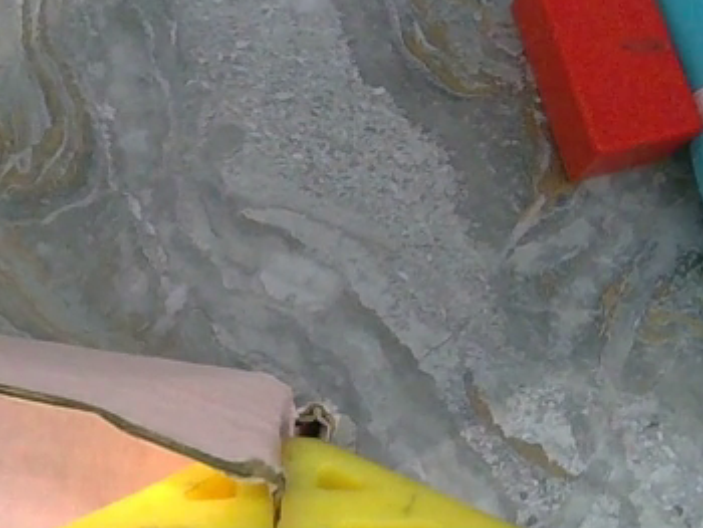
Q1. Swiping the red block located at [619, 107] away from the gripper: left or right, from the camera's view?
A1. Right

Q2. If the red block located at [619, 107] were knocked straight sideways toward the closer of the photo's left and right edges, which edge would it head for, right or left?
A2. Right

